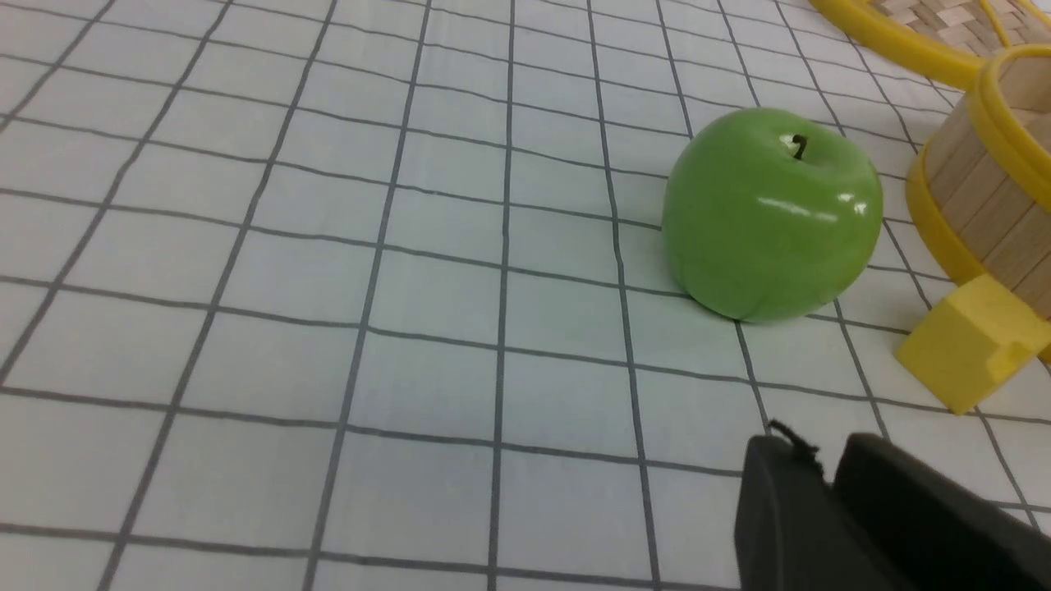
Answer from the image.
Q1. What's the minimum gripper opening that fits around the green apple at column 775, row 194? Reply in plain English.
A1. It measures about 7.7 centimetres.

